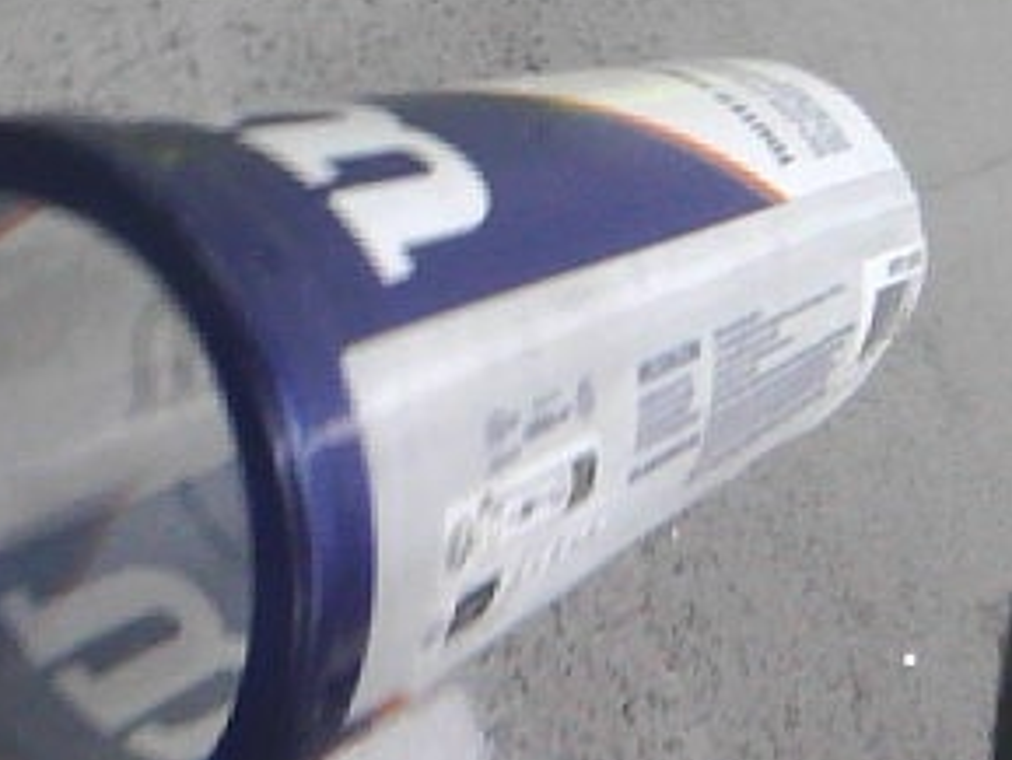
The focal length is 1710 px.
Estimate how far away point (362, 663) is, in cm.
16.7
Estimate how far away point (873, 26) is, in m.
0.58
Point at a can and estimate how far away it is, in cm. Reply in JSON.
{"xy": [180, 302], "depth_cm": 15.9}
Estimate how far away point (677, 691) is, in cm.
33.9
